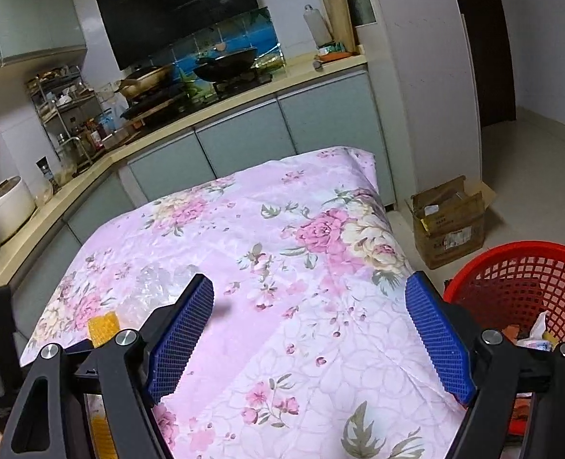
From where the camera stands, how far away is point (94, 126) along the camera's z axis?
1364 mm

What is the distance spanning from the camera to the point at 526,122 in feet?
5.133

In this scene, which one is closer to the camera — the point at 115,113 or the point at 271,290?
the point at 271,290

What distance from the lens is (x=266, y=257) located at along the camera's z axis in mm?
363

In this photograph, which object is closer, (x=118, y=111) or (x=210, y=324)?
(x=210, y=324)

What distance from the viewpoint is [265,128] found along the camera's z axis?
1.147m

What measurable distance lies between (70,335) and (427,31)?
3.876 feet

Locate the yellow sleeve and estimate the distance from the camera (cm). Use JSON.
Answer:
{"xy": [103, 326], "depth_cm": 27.5}

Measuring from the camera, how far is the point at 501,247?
25.3 centimetres

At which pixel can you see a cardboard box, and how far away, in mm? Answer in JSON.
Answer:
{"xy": [450, 218], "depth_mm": 929}

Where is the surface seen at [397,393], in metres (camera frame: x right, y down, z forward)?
(0.080, 0.121, 0.181)

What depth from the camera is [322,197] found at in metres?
0.437

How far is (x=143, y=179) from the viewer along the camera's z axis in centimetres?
124.0

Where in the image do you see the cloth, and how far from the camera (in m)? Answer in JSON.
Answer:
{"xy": [312, 271], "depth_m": 0.315}

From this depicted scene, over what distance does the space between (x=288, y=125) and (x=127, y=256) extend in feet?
2.802

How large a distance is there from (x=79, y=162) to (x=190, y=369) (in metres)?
1.442

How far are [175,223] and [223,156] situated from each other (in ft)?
2.396

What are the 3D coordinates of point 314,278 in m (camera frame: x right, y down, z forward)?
(0.033, 0.051, 0.306)

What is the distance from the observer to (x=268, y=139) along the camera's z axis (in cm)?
117.3

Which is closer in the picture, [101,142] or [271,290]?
[271,290]
